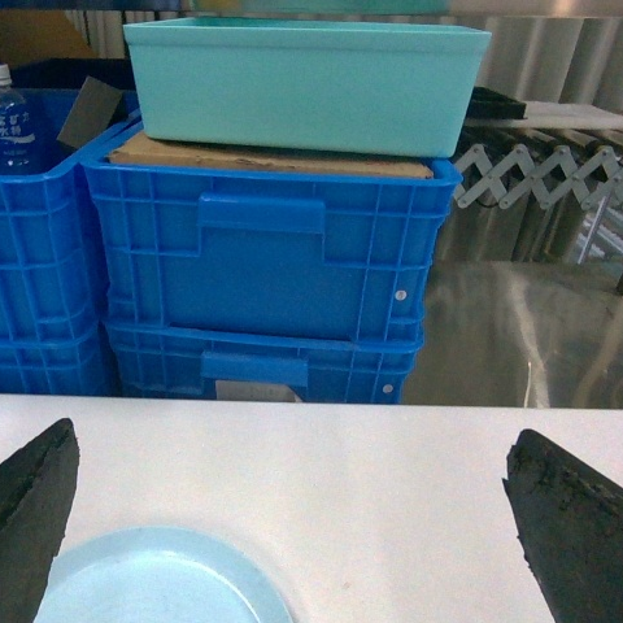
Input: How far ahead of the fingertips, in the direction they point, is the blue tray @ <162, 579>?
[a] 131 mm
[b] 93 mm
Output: a
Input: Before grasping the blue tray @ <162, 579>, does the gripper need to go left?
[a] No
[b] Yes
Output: b
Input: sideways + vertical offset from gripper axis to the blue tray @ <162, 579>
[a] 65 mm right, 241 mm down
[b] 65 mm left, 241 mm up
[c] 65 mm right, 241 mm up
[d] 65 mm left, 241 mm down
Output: d
